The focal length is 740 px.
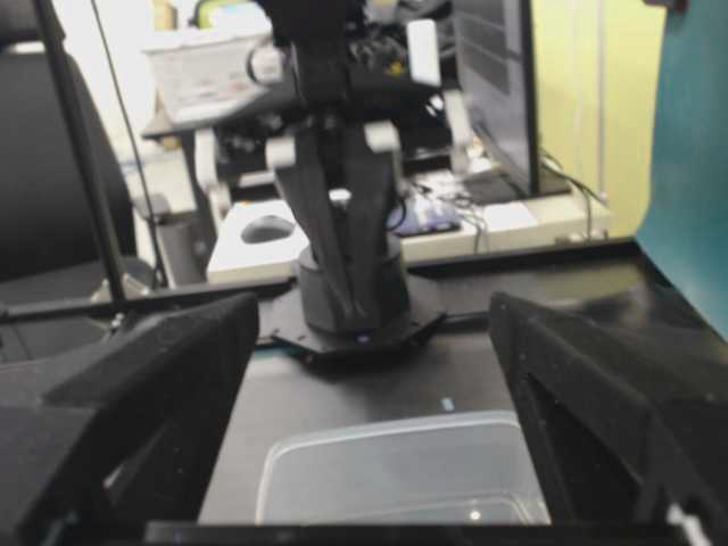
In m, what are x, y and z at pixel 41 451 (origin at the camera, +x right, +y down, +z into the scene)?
(-0.034, 0.018, 0.079)

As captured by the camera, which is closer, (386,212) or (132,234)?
(386,212)

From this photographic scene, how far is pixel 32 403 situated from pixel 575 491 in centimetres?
8.3

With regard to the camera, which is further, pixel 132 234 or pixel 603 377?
pixel 132 234

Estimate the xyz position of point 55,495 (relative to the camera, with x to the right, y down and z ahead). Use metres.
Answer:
(-0.033, 0.023, 0.079)

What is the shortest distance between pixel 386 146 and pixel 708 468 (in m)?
0.339

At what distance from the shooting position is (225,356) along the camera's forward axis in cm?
13.3

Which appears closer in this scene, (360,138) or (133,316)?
(360,138)

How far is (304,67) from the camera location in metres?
0.405

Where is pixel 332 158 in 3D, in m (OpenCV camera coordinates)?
(-0.015, -0.070, 0.416)

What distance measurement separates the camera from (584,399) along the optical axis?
4.32 inches

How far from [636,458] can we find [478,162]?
1.333 m

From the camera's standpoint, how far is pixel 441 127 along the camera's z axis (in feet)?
1.389

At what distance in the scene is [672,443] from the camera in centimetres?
8.6

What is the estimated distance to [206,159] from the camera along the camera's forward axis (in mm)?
415

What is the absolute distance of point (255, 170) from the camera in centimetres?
42.5

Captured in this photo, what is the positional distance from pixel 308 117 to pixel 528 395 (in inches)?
12.11

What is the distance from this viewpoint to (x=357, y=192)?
402 mm

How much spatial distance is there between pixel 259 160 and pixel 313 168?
1.64 inches

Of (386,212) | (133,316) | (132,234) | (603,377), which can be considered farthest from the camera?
(132,234)

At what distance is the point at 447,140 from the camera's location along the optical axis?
1.392 feet

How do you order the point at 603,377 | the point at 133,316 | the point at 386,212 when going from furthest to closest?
the point at 133,316 > the point at 386,212 > the point at 603,377
